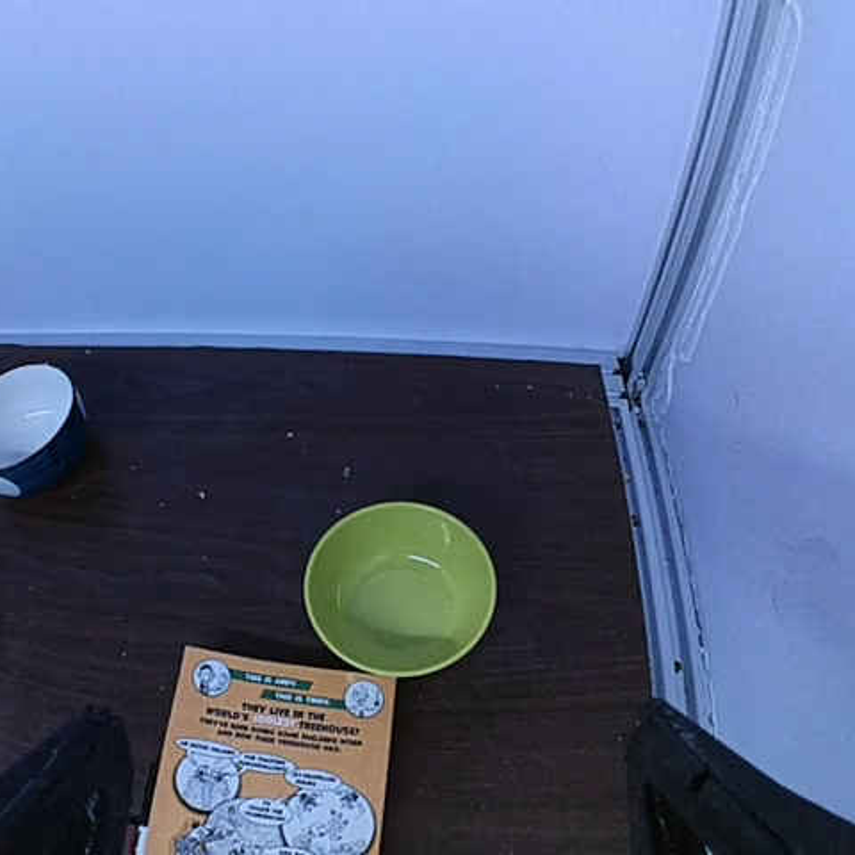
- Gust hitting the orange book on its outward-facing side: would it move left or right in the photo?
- Right.
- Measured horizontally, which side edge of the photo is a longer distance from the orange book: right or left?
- Right.
